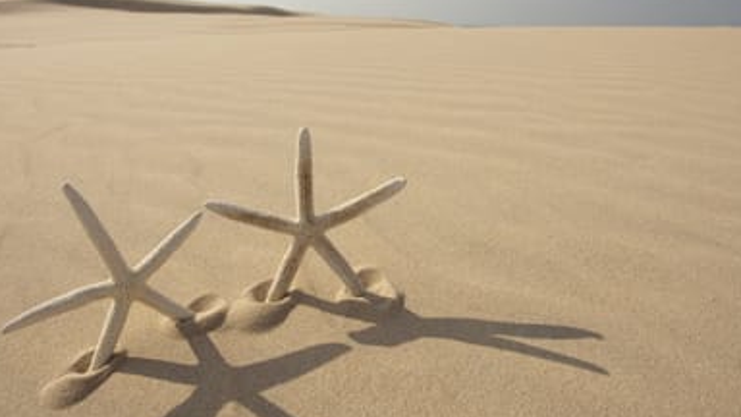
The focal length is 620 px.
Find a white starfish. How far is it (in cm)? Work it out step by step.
Pixel: (116, 284)
Opposite edges: (2, 331), (201, 213)
Apparent span = √((201 − 2)² + (331 − 213)²) = 231 px
Actual span ≈ 10.0 cm
Distance from the camera = focal length × actual span / apparent span = 620 × 10.0 / 231 = 26.8 cm
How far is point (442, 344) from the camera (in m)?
0.283
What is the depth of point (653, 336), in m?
0.282
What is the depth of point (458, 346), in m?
0.282
